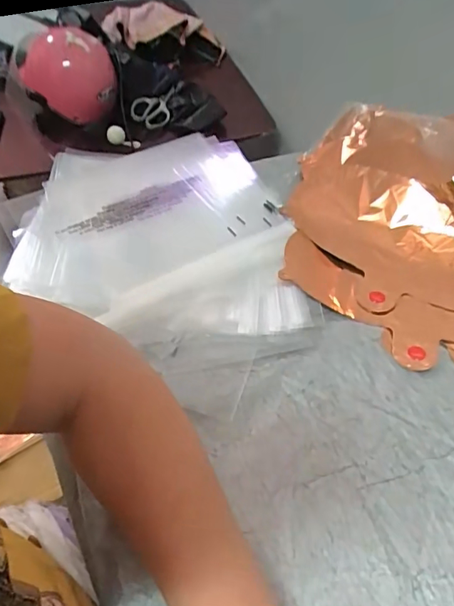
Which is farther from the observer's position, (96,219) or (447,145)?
(447,145)

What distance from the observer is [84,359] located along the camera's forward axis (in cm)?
29.9

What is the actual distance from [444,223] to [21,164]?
4.187 feet

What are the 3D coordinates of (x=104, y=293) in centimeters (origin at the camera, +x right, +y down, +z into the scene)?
(-11.5, -0.9, 45.3)

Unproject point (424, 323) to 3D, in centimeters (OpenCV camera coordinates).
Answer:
(18.6, 1.9, 45.8)

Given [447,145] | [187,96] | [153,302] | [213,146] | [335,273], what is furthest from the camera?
[187,96]

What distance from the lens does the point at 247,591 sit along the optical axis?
0.855 feet

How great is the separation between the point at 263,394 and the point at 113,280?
185 millimetres

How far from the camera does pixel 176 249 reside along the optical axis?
0.495 meters

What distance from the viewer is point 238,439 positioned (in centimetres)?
37.6

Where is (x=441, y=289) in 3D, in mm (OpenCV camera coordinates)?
(213, -13, 482)

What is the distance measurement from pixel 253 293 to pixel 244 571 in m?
0.249

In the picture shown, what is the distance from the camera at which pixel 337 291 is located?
1.594 feet

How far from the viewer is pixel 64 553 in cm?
45.6

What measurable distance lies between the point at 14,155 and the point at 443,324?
1346 mm

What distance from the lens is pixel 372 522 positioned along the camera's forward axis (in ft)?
1.134

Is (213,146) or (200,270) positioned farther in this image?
(213,146)

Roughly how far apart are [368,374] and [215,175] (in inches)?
11.40

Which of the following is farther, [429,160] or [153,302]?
[429,160]

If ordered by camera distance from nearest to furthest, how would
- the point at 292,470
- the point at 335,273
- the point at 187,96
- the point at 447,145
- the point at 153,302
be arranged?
the point at 292,470, the point at 153,302, the point at 335,273, the point at 447,145, the point at 187,96

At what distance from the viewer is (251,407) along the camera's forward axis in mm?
393

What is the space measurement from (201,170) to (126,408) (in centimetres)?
35.6

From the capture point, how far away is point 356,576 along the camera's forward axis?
321mm
